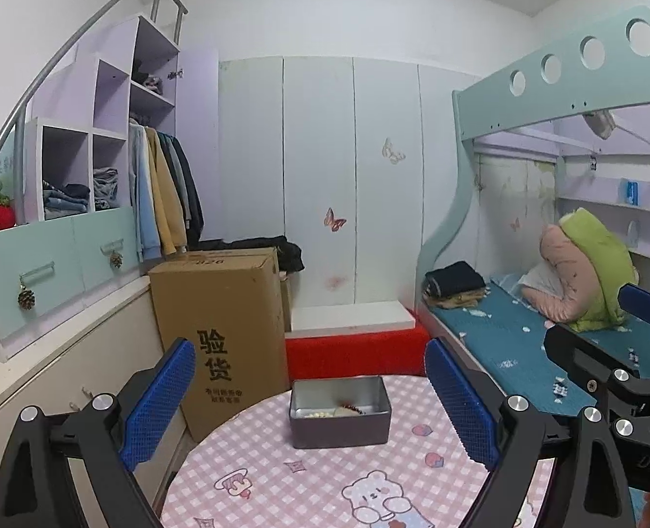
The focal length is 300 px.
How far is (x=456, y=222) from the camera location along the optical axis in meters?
1.719

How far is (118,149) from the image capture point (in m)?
0.953

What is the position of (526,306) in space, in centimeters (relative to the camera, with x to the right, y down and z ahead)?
(116.8, 25.1, 145.7)

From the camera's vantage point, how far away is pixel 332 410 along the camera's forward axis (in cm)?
47.8

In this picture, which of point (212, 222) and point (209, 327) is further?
point (212, 222)

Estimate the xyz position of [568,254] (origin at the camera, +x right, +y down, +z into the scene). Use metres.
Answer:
(1.278, -0.039, 1.205)

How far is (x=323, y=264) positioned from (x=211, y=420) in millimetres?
1047

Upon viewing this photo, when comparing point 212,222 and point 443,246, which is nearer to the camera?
point 212,222

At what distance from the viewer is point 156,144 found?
1.092 metres

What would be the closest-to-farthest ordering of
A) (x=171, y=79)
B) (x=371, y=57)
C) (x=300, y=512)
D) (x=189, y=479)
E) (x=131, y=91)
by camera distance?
(x=300, y=512), (x=189, y=479), (x=131, y=91), (x=171, y=79), (x=371, y=57)

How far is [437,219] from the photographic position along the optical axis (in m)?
1.735

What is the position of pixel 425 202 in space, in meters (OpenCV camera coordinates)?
(0.603, -0.363, 1.707)

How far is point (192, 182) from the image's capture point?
1.439m

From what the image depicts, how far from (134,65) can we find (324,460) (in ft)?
5.391

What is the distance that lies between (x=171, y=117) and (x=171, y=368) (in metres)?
1.751

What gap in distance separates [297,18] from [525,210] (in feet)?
6.399

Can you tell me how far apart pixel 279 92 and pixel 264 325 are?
4.192 feet

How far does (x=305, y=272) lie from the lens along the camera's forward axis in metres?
1.759

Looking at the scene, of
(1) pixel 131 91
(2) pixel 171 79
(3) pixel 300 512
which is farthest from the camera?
(2) pixel 171 79

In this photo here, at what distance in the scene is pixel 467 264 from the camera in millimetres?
1651

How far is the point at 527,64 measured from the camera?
0.827m

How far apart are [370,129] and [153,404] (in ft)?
5.722

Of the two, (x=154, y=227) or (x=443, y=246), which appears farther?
(x=443, y=246)
